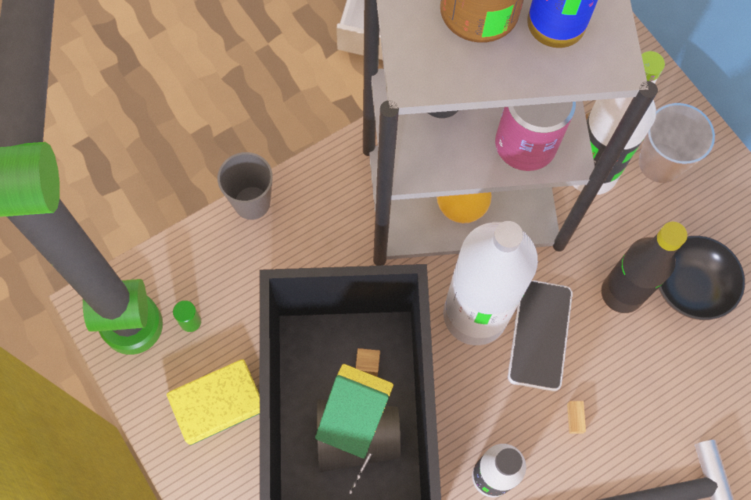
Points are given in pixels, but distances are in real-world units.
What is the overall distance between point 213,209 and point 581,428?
57.9cm

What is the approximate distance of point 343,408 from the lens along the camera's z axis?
1.131 m

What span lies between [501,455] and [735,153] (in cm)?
60.7

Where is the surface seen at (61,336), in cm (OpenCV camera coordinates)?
(-68.7, 18.9, 214.7)

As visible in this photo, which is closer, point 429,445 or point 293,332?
point 429,445

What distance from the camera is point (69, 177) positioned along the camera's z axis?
227.2 cm

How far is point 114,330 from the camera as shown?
1.249m

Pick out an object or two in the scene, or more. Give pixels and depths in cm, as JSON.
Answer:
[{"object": "phone", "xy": [540, 337], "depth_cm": 131.3}, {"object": "cylinder", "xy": [187, 316], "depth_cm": 126.8}]

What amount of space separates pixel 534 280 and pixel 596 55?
45.6 cm

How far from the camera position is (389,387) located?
1.125m

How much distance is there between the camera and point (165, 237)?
1360mm

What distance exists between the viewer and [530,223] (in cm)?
136.0

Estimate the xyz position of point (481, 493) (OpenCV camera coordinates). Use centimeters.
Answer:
(13.5, 31.1, 125.1)

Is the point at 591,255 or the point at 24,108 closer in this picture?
the point at 24,108

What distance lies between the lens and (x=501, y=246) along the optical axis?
103.5cm

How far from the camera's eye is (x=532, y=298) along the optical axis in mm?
1330

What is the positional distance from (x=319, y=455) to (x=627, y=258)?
0.449 meters

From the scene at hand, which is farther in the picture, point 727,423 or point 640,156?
point 640,156
